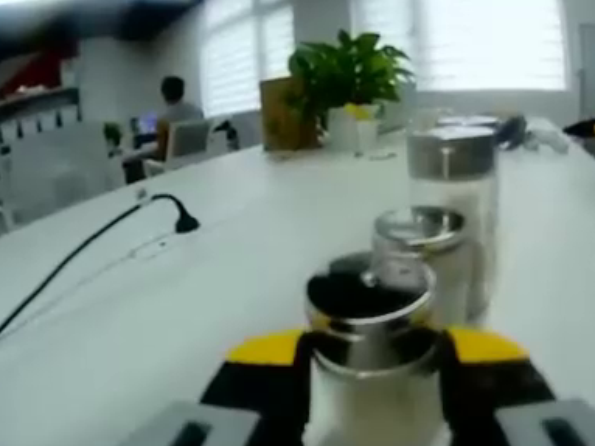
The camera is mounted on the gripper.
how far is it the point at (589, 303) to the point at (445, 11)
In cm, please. The real-world distance between the point at (589, 303) and the point at (445, 11) is approximately 251.2 centimeters.
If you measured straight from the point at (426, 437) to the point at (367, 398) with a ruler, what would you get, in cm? The distance from the point at (426, 437) to the point at (367, 398) is 5.7 centimeters.
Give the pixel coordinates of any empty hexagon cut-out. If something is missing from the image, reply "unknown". unknown
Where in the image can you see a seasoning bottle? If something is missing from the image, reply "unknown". (373, 358)
